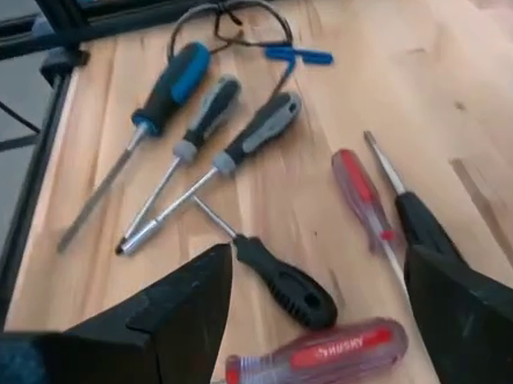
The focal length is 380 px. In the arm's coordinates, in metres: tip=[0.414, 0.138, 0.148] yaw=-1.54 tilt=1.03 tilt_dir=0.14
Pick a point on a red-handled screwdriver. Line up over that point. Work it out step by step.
Red-handled screwdriver: at (338, 354)
Going straight down, the gripper lands at: (346, 365)
Gap right in the picture: about -0.004 m
Gap up in the picture: about 0.005 m
Picture right, in the arm's axes = (cos(yaw), sin(yaw)) = (cos(-1.54), sin(-1.54)) = (0.031, -1.000)
Picture up, in the arm's axes = (-sin(yaw), cos(yaw)) = (1.000, 0.031)
Move = gap right * picture right + gap up * picture up = -0.004 * (0.031, -1.000) + 0.005 * (1.000, 0.031) = (0.005, 0.004) m
Goal = tip + move = (0.414, 0.138) + (0.005, 0.004) = (0.419, 0.142) m
Length of the move = sqrt(0.005^2 + 0.004^2) = 0.006 m
Lined up before the move (within 0.02 m)? 0.006 < 0.02, so yes
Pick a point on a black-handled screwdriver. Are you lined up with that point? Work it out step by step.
Black-handled screwdriver: at (302, 296)
Going straight down, the gripper lands at: (346, 365)
Gap right in the picture: about -0.023 m
Gap up in the picture: about 0.041 m
Picture right, in the arm's axes = (cos(yaw), sin(yaw)) = (cos(-1.54), sin(-1.54)) = (0.031, -1.000)
Picture up, in the arm's axes = (-sin(yaw), cos(yaw)) = (1.000, 0.031)
Move = gap right * picture right + gap up * picture up = -0.023 * (0.031, -1.000) + 0.041 * (1.000, 0.031) = (0.040, 0.024) m
Goal = tip + move = (0.414, 0.138) + (0.040, 0.024) = (0.454, 0.162) m
Length of the move = sqrt(0.040^2 + 0.024^2) = 0.047 m
Lined up (within 0.02 m)? 0.047 >= 0.02, so no
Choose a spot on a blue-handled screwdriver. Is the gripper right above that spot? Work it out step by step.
Blue-handled screwdriver: at (181, 77)
Going straight down, the gripper lands at: (346, 365)
Gap right in the picture: about -0.137 m
Gap up in the picture: about 0.274 m
Picture right, in the arm's axes = (cos(yaw), sin(yaw)) = (cos(-1.54), sin(-1.54)) = (0.031, -1.000)
Picture up, in the arm's axes = (-sin(yaw), cos(yaw)) = (1.000, 0.031)
Move = gap right * picture right + gap up * picture up = -0.137 * (0.031, -1.000) + 0.274 * (1.000, 0.031) = (0.270, 0.145) m
Goal = tip + move = (0.414, 0.138) + (0.270, 0.145) = (0.684, 0.283) m
Length of the move = sqrt(0.270^2 + 0.145^2) = 0.306 m
Lined up (within 0.02 m)? 0.306 >= 0.02, so no
